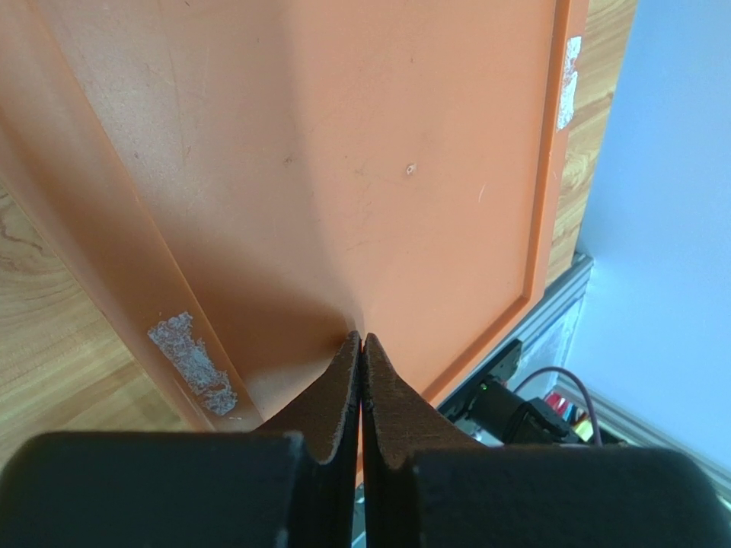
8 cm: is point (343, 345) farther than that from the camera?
Yes.
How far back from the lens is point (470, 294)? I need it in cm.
Around 19.3 cm.
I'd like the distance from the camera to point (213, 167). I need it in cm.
Around 9.3 cm.
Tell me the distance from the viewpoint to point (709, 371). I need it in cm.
Around 71.5 cm.
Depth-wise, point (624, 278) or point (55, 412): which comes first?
Point (55, 412).
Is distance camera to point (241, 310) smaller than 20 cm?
Yes.
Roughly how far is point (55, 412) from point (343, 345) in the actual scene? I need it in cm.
Around 19.8 cm.
